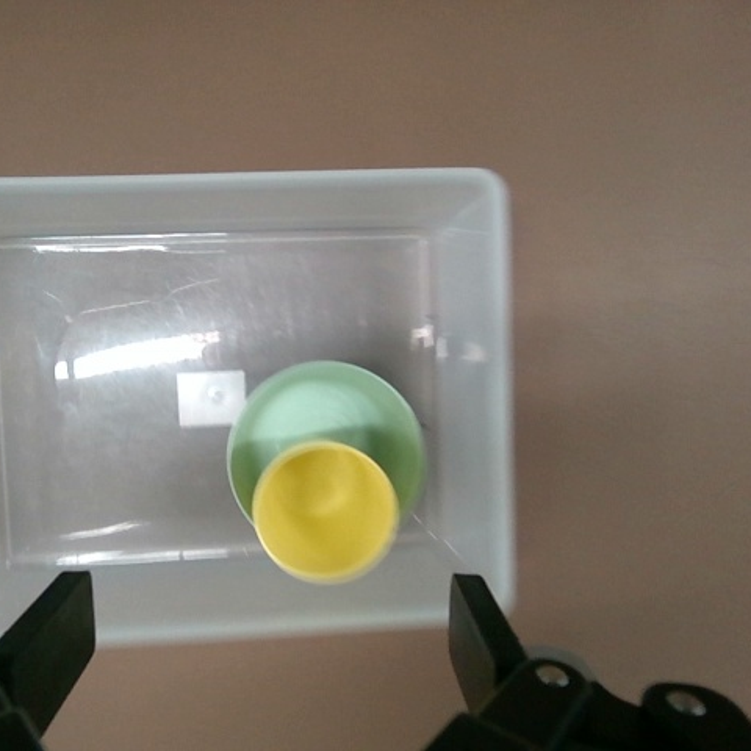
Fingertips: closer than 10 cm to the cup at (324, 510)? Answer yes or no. No
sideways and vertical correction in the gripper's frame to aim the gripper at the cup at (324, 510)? Right by 1.9 cm; down by 3.3 cm
